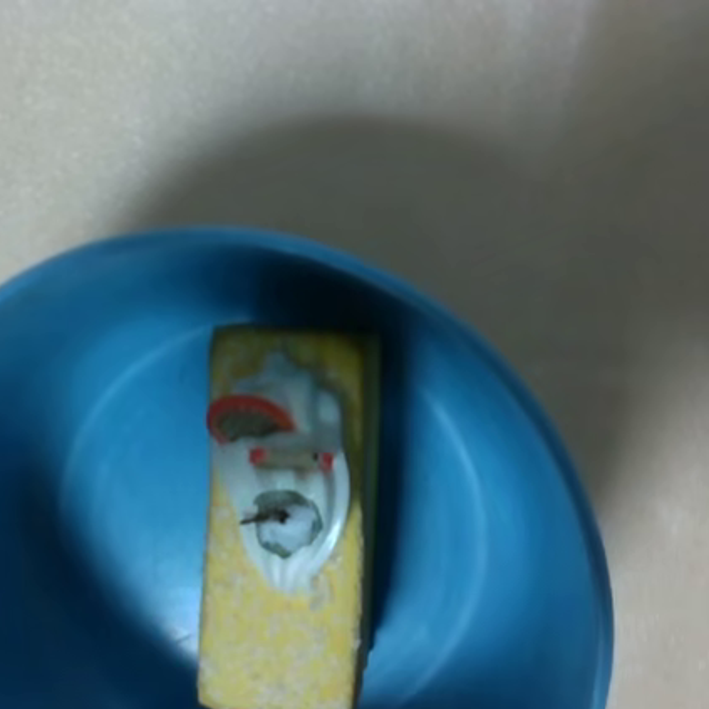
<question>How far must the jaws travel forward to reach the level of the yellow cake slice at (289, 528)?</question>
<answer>3.6 cm or so.</answer>
